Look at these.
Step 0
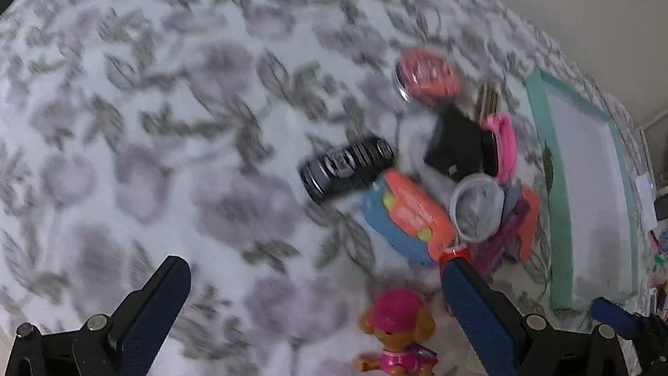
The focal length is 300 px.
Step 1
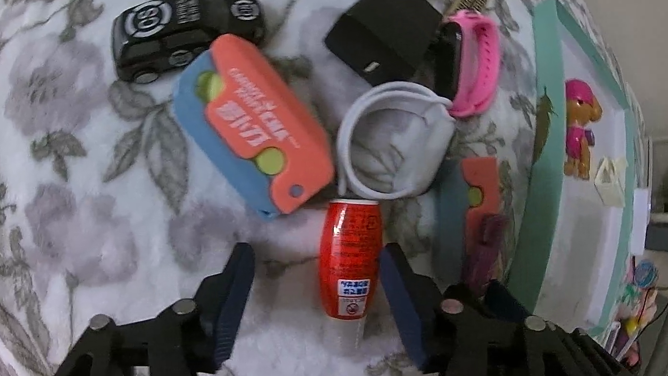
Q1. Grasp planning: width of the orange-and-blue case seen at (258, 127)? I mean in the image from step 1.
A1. about 0.041 m

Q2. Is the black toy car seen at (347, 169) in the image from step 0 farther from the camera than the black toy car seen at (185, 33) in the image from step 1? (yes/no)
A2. yes

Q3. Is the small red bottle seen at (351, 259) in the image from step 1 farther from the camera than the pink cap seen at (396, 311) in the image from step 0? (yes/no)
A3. no

